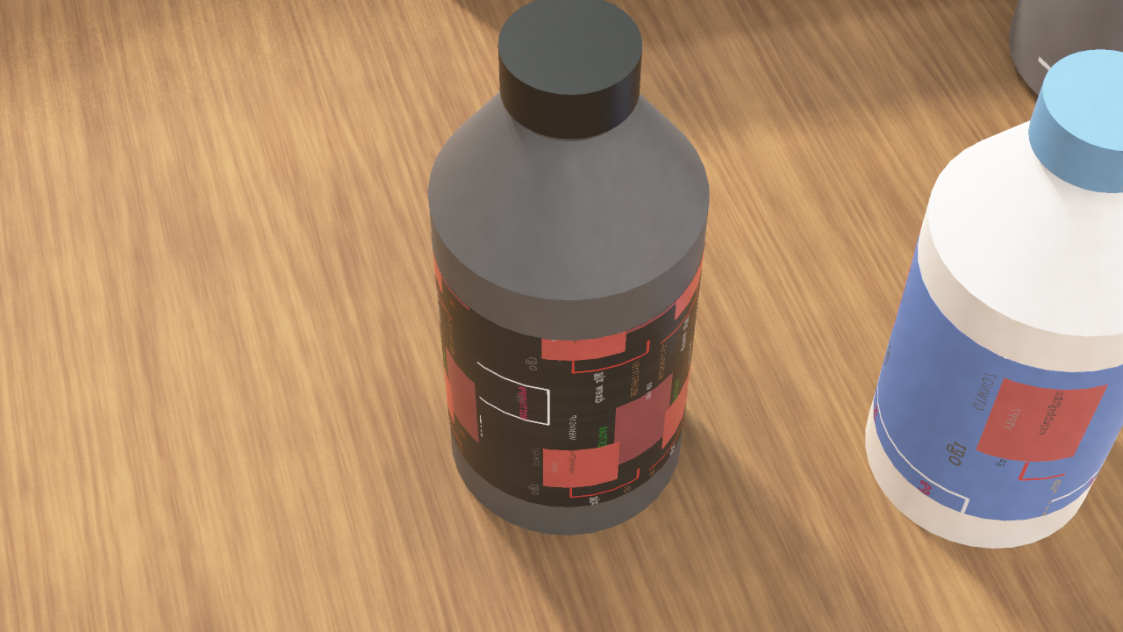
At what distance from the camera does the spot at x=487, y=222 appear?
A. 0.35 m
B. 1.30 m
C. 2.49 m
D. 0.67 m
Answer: A. 0.35 m
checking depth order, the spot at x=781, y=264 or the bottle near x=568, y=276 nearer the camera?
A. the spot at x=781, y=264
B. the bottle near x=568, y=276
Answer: B. the bottle near x=568, y=276
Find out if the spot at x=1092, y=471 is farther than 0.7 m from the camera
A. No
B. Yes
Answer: A. No
